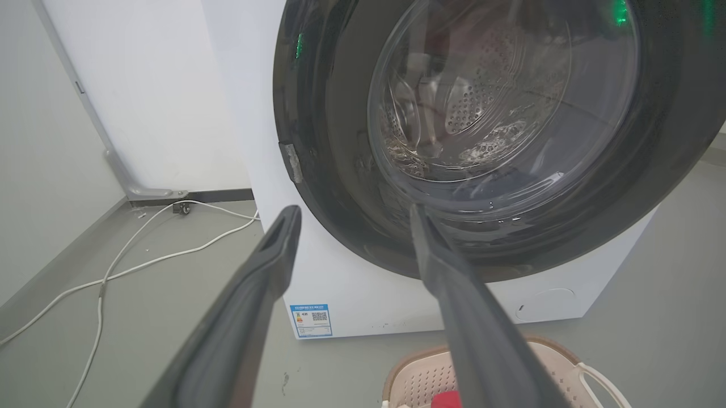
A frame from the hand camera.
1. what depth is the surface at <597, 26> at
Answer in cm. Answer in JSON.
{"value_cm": 28.2}
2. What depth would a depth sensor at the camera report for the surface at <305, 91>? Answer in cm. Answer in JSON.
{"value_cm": 27.9}
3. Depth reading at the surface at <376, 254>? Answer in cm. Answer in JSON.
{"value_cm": 39.8}
